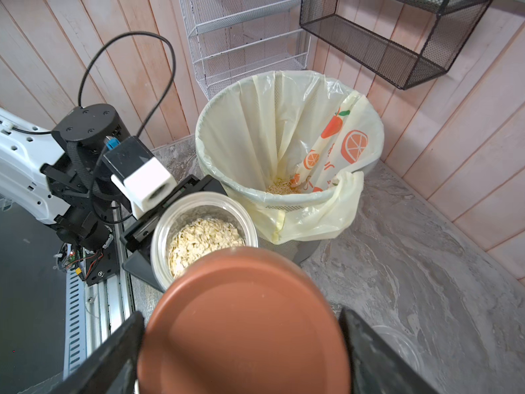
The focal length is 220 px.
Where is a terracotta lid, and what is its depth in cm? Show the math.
Location: (243, 335)
Edge pixels: (148, 323), (337, 323)
Span in the image = 337 - 148 = 189 px
Real span ≈ 6.8 cm
Distance from the camera = focal length × real span / span in the image = 220 × 6.8 / 189 = 7.9 cm
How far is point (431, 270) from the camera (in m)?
0.46
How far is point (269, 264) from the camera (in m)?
0.08
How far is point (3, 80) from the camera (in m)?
0.52
